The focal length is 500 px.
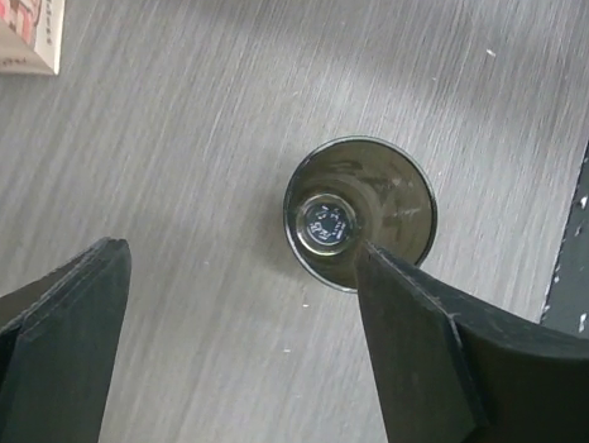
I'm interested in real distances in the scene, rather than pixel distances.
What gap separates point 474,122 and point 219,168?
0.205m

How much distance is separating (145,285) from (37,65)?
176 millimetres

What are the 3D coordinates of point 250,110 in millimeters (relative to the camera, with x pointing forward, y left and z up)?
(375, 34, 85)

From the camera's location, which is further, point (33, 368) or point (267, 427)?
point (267, 427)

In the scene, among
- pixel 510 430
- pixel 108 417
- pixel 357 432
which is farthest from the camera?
pixel 357 432

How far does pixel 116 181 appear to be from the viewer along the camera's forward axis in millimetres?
356

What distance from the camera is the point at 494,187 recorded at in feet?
1.308

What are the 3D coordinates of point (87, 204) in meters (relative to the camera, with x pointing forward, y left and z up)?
(0.351, 0.151, 0.012)

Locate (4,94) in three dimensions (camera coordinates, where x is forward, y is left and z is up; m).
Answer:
(0.348, 0.217, 0.095)

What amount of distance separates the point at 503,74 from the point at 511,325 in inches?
14.63

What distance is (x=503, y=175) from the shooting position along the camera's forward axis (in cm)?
40.1

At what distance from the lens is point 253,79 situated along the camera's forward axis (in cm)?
37.7

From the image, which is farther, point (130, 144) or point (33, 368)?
point (130, 144)

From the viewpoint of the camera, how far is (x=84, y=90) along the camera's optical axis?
35.7 cm

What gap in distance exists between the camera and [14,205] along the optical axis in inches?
13.52

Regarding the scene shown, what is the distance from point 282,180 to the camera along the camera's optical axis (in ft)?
1.229

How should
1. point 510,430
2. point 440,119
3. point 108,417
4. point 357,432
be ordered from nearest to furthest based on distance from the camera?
point 510,430, point 108,417, point 357,432, point 440,119

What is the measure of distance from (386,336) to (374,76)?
309mm

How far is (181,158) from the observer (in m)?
0.364

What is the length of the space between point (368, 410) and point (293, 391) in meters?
0.056

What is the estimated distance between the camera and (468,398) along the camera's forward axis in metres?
0.078

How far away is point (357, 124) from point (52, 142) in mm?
231

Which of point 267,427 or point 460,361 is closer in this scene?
point 460,361
